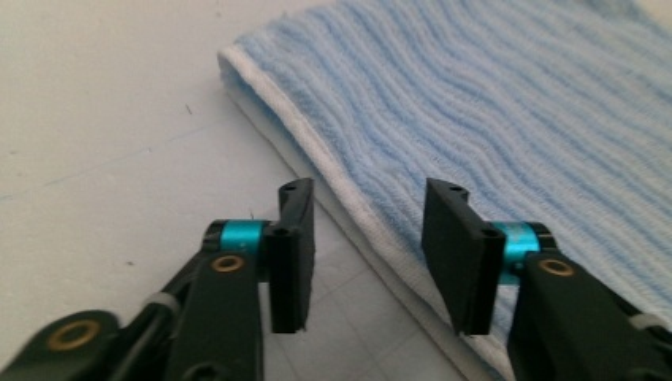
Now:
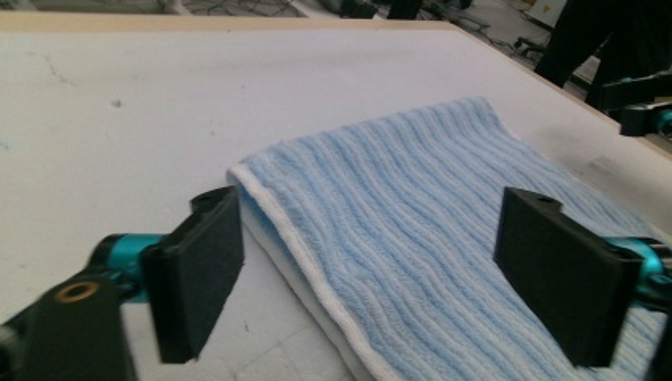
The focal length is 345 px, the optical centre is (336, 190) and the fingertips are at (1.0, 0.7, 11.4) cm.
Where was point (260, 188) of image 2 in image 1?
[257, 72]
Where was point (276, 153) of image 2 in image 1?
[278, 28]
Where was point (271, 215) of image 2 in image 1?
[272, 102]
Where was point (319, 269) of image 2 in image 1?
[336, 161]
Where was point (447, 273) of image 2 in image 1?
[503, 157]
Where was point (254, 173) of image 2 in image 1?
[250, 55]
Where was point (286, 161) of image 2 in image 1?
[289, 35]
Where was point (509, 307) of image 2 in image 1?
[584, 195]
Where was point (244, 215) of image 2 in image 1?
[243, 105]
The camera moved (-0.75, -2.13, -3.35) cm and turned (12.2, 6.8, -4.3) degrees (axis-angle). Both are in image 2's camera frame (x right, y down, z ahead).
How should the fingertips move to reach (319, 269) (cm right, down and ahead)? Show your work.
In image 1: (336, 161)
Lens distortion: small
Without the rotation = (336, 161) rotated by (-12.2, -6.8, 4.3) degrees = (294, 233)
Parallax in y = 233 - 269 = -36 px
Pixels from centre = 233 - 190 = 43 px
Depth = (focal length × move down - pixels from centre × move ahead) / parallax = (345 × (-2.13) - 43 × (-3.35)) / (-36) = (-734.85 - (-144.05)) / (-36) = -590.8 / (-36) = 16.4 cm
Right of the camera = (x - centre x) × depth / focal length = (319 - 336) × 16.4 / 345 = -0.8 cm
Down from the camera = (y - centre y) × depth / focal length = (269 - 190) × 16.4 / 345 = 3.8 cm
Offset = (right, down, depth) - fingertips = (-0.8, 3.8, 16.4) - (1.0, 0.7, 11.4) = (-1.8, 3.1, 5.0) cm
Would closing now pinch that exact spot? no
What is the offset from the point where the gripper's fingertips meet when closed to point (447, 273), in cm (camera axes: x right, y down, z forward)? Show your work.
In image 1: (503, 157)
Lens distortion: small
Without the rotation = (503, 157) rotated by (-12.2, -6.8, 4.3) degrees = (455, 241)
Parallax in y = 241 - 273 = -32 px
Pixels from centre = 241 - 190 = 51 px
Depth = (focal length × move down - pixels from centre × move ahead) / parallax = (345 × (-2.13) - 51 × (-3.35)) / (-32) = (-734.85 - (-170.85)) / (-32) = -564 / (-32) = 17.6 cm
Right of the camera = (x - centre x) × depth / focal length = (447 - 336) × 17.6 / 345 = 5.7 cm
Down from the camera = (y - centre y) × depth / focal length = (273 - 190) × 17.6 / 345 = 4.2 cm
Offset = (right, down, depth) - fingertips = (5.7, 4.2, 17.6) - (1.0, 0.7, 11.4) = (4.7, 3.5, 6.2) cm
Would closing now pinch that exact spot? no
